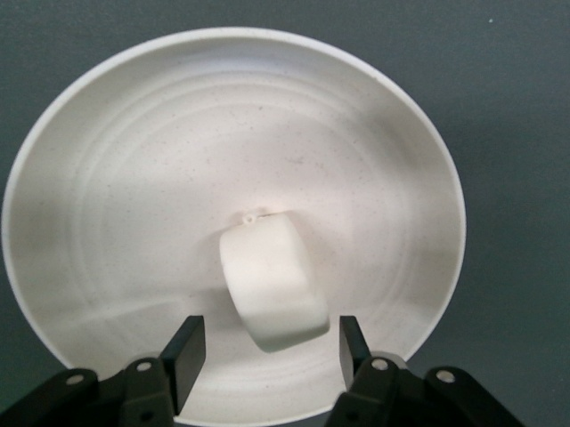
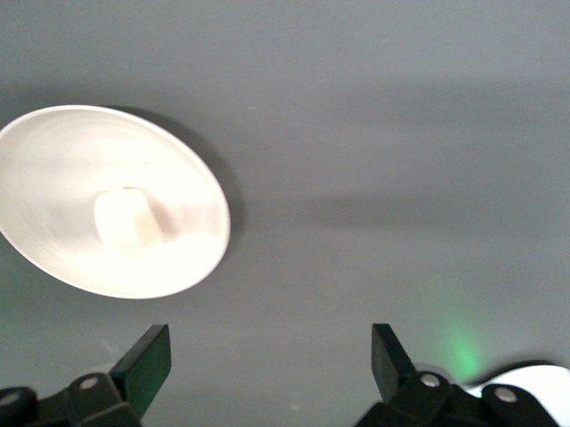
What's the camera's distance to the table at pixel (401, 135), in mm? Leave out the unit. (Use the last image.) 296
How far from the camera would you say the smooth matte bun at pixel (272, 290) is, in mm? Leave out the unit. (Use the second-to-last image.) 141
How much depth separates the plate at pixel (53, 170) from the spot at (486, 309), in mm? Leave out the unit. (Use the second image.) 135
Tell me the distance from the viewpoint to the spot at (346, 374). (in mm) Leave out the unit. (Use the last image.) 494
